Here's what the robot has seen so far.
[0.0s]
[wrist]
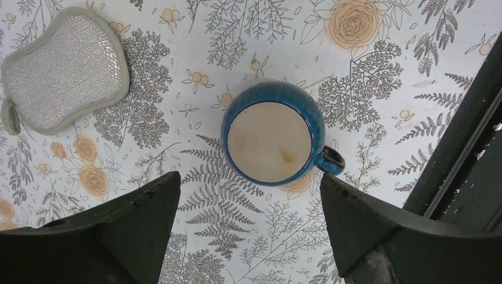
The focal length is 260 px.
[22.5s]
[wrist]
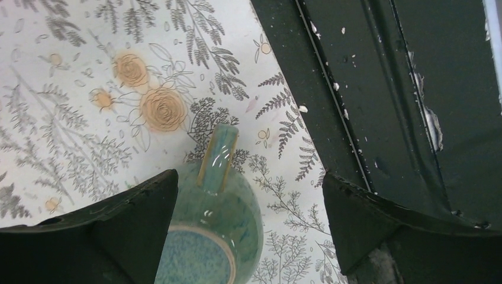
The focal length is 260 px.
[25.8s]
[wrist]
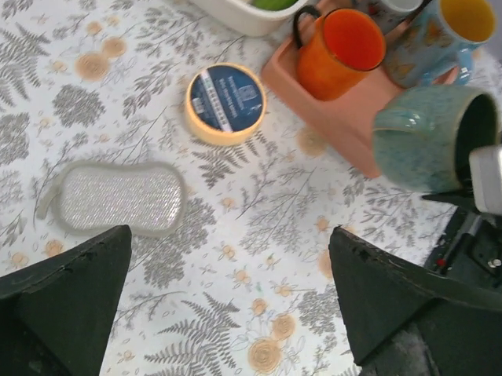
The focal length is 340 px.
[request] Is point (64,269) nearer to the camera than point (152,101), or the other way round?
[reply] point (64,269)
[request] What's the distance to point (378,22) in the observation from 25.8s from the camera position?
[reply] ~473 mm
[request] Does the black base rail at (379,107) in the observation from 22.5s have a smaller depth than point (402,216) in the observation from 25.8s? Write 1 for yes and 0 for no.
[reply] 1
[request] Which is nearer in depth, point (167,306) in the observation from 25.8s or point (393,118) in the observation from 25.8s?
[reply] point (393,118) in the observation from 25.8s
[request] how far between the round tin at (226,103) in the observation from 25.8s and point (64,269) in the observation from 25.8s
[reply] ~361 mm
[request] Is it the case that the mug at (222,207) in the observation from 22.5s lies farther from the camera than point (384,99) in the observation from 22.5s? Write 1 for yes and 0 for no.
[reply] 0
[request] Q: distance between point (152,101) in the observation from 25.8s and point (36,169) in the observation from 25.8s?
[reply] ~165 mm
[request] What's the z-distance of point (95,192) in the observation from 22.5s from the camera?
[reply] ~256 mm
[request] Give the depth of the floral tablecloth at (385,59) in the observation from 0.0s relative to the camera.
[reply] ~213 mm
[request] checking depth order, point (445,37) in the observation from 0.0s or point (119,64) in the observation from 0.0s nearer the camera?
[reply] point (445,37) in the observation from 0.0s
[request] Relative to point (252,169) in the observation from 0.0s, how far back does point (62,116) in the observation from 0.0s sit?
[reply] ~71 mm
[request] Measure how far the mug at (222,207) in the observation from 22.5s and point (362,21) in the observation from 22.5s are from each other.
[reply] ~176 mm
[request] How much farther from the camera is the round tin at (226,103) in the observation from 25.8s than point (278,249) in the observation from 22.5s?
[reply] 154 mm
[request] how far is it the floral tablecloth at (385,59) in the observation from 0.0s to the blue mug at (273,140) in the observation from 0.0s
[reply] ~122 mm
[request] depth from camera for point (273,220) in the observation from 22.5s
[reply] ~260 mm
